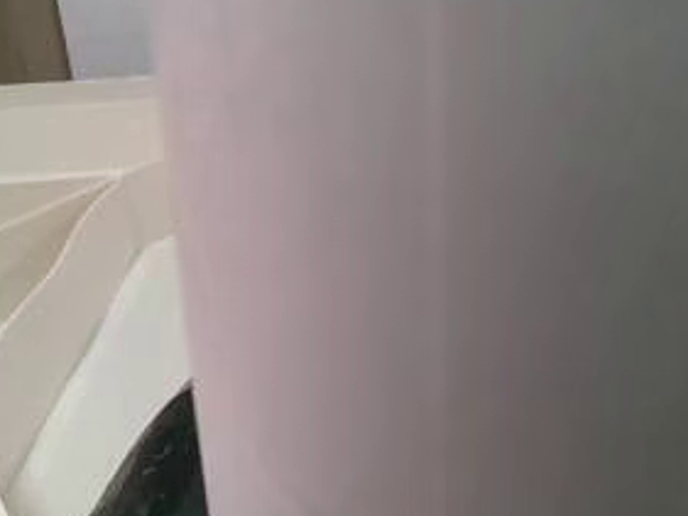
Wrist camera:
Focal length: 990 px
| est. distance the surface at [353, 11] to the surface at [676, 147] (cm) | 1.6 |
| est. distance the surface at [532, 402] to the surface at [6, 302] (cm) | 26.8 |
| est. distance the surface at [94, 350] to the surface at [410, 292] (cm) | 23.6 |
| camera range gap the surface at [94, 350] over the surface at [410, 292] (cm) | 22.4 |
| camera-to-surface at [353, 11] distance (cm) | 4.4 |
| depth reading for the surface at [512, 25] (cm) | 4.2 |
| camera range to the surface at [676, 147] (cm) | 4.4 |
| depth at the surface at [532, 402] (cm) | 4.9 |
